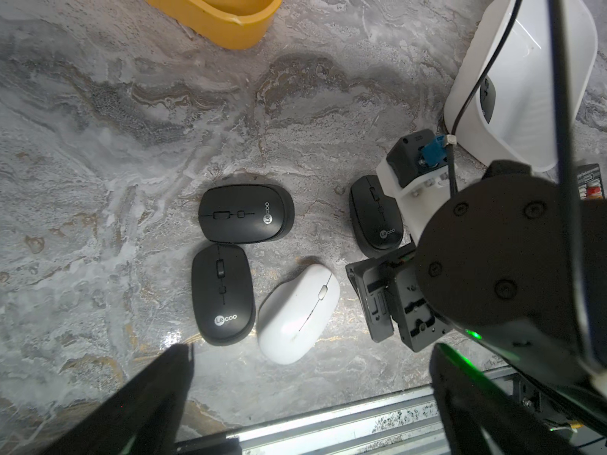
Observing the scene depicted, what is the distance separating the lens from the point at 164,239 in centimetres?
26.5

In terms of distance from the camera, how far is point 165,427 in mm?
87

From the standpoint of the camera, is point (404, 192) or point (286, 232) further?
point (286, 232)

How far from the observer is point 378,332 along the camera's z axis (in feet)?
0.674

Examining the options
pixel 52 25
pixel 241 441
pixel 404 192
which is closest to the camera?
pixel 404 192

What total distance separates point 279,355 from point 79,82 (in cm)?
31.6

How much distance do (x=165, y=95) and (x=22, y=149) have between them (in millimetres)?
129

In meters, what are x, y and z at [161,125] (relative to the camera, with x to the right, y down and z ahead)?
(-0.143, -0.098, 0.260)

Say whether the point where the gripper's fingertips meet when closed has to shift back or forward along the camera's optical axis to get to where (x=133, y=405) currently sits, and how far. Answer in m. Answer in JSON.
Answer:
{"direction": "back", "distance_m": 0.025}

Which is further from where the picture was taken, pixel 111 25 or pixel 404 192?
pixel 111 25

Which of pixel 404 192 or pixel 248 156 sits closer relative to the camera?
pixel 404 192

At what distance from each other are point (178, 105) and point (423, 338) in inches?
11.91

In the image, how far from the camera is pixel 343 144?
1.017 ft

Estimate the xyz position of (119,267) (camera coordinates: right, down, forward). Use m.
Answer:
(-0.178, 0.036, 0.256)

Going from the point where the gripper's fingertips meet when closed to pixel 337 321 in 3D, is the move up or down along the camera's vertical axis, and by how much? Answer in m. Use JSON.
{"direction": "down", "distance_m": 0.061}

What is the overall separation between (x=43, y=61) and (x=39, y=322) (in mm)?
222

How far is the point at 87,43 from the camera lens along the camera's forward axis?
9.48 inches

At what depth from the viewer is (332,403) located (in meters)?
0.320

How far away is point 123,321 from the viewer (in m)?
0.258

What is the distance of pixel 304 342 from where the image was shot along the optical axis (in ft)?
0.907

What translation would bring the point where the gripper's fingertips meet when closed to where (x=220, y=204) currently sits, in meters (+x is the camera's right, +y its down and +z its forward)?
(-0.086, -0.069, 0.159)

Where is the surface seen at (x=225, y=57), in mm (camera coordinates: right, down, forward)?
(-83, -172, 272)

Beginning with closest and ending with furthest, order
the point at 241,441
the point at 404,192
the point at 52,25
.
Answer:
the point at 404,192 → the point at 52,25 → the point at 241,441

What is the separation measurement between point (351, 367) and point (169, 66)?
1.249 feet

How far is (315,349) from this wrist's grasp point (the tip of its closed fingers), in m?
0.233

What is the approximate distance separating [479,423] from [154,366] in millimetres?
99

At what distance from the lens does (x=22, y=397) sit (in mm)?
240
